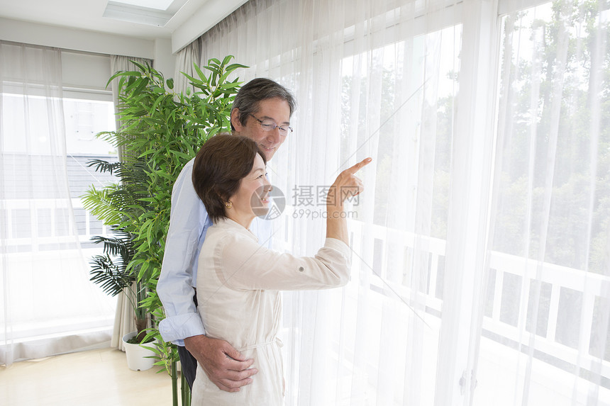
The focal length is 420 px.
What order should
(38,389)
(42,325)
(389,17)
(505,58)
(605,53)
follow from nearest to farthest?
(605,53)
(505,58)
(389,17)
(38,389)
(42,325)

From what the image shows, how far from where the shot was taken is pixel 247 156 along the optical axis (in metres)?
1.02

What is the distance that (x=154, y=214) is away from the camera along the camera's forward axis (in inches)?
86.4

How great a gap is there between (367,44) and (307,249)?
93 centimetres

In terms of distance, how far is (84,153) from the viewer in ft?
12.1

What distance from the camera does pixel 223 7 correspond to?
8.50 feet

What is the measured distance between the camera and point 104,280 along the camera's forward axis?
10.7 ft

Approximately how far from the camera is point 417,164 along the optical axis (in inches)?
56.6

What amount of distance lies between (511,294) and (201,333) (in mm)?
850

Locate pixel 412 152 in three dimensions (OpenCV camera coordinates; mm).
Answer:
(373, -175, 1444)

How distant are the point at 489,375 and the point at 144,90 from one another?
193 cm

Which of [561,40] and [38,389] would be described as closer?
[561,40]

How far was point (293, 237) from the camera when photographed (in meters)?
2.08

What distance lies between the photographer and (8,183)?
129 inches

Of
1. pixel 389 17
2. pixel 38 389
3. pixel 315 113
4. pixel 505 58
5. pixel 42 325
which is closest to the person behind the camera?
pixel 505 58

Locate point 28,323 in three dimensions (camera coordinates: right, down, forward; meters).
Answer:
(-2.28, 0.99, 3.43)

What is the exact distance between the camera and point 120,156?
3615mm

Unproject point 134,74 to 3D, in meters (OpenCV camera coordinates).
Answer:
(-0.83, -0.62, 2.02)

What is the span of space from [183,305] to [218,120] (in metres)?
1.04

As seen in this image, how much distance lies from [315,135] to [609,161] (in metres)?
1.19

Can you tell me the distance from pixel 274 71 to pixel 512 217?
1.60 metres

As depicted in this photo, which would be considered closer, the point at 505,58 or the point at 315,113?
the point at 505,58
